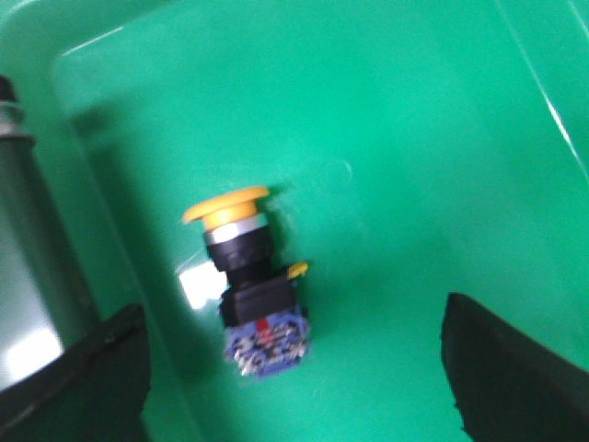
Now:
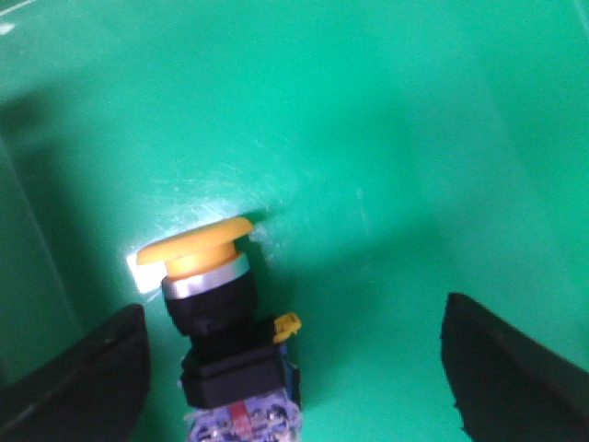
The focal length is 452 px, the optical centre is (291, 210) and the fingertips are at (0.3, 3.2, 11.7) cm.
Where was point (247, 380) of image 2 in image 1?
[268, 302]
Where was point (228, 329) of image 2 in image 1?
[252, 265]
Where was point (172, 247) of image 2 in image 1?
[208, 204]
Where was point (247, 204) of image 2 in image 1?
[266, 182]
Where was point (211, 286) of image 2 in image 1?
[238, 234]
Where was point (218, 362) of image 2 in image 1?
[246, 290]
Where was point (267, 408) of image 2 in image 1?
[284, 323]
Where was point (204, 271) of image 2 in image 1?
[233, 222]
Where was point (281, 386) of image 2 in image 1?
[293, 306]
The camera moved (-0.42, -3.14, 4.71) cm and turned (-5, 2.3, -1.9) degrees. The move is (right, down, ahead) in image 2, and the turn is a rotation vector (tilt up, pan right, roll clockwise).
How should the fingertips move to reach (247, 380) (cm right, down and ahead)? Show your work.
Same point in image 1: (268, 302)
Lens distortion: small
Corrected for the turn = (268, 302) rotated by (5, -2.3, 1.9) degrees = (248, 261)
Shift in y = 261 - 380 = -119 px
Pixels from centre = 261 - 210 = 51 px
Depth = (focal length · move down - pixels from centre · move ahead) / shift = (452 · (-3.14) - 51 · 4.71) / (-119) = (-1419.28 - 240.21) / (-119) = -1659.49 / (-119) = 13.9 cm
Right of the camera = (x - centre x) · depth / focal length = (247 - 291) · 13.9 / 452 = -1.4 cm
Down from the camera = (y - centre y) · depth / focal length = (380 - 210) · 13.9 / 452 = 5.2 cm
From the fingertips = (right, down, depth) - fingertips = (-1.4, 5.2, 13.9) - (0.3, 3.2, 11.7) = (-1.7, 2.0, 2.2) cm
If I closed now, would that point be between the fingertips? no
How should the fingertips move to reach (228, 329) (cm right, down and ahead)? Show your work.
Same point in image 1: (252, 265)
Lens distortion: small
Corrected for the turn = (252, 265) rotated by (5, -2.3, 1.9) degrees = (233, 224)
Shift in y = 224 - 329 = -105 px
Pixels from centre = 224 - 210 = 14 px
Depth = (focal length · move down - pixels from centre · move ahead) / shift = (452 · (-3.14) - 14 · 4.71) / (-105) = (-1419.28 - 65.94) / (-105) = -1485.22 / (-105) = 14.1 cm
Right of the camera = (x - centre x) · depth / focal length = (228 - 291) · 14.1 / 452 = -2.0 cm
Down from the camera = (y - centre y) · depth / focal length = (329 - 210) · 14.1 / 452 = 3.7 cm
From the fingertips = (right, down, depth) - fingertips = (-2.0, 3.7, 14.1) - (0.3, 3.2, 11.7) = (-2.3, 0.5, 2.4) cm
If I closed now, would that point be between the fingertips? no
